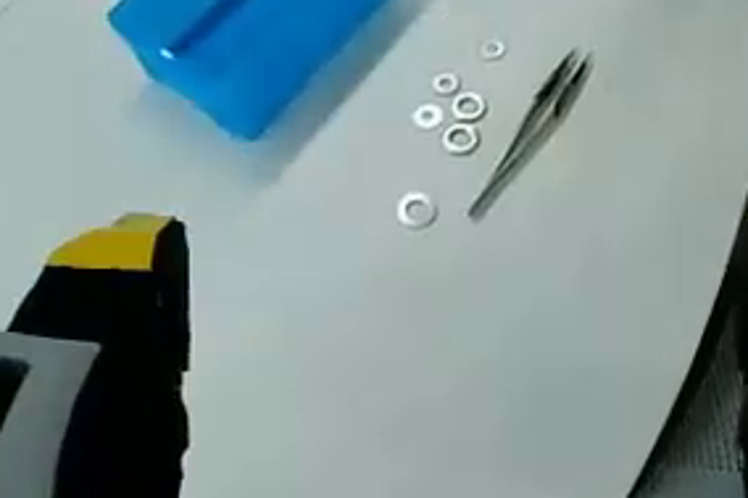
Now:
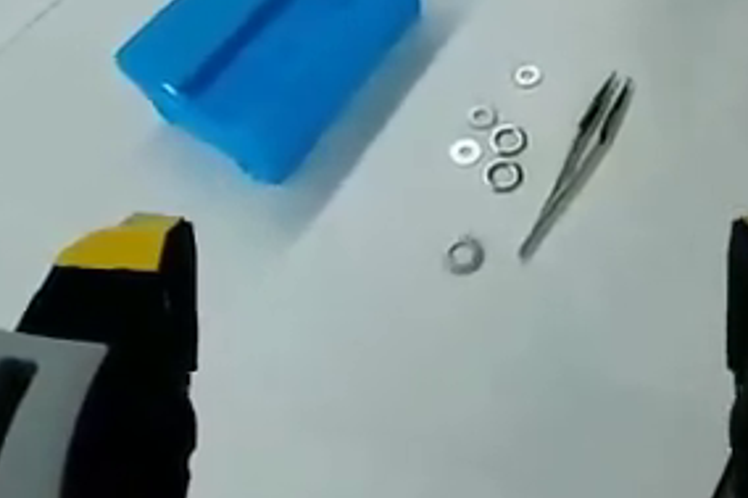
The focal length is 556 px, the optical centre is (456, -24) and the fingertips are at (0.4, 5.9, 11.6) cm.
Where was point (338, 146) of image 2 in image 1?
[311, 106]
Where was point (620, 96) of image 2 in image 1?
[578, 70]
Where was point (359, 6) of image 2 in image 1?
out of view
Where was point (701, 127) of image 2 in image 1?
[658, 105]
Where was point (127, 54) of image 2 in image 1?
[119, 14]
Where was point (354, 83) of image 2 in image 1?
[329, 50]
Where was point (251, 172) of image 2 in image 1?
[229, 129]
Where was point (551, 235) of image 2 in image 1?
[501, 198]
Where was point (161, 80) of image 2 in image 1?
[151, 40]
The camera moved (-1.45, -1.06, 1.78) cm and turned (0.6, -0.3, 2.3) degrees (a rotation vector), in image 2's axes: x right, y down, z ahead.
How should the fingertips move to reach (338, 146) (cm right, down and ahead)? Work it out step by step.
Same point in image 1: (311, 106)
Lens distortion: too large to triangulate
Depth by eye: about 28.6 cm
Right of the camera: about -6.4 cm
Down from the camera: about 9.2 cm
Offset = (right, down, depth) - fingertips = (-6.4, 9.2, 28.6) - (0.4, 5.9, 11.6) = (-6.8, 3.3, 17.0) cm
If I closed now, would that point be between the fingertips? no
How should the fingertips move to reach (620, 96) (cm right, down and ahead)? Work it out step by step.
Same point in image 1: (578, 70)
Lens distortion: too large to triangulate
Depth by eye: about 28.9 cm
Right of the camera: about 8.9 cm
Down from the camera: about 6.5 cm
Offset = (right, down, depth) - fingertips = (8.9, 6.5, 28.9) - (0.4, 5.9, 11.6) = (8.5, 0.6, 17.3) cm
If I closed now, would that point be between the fingertips? no
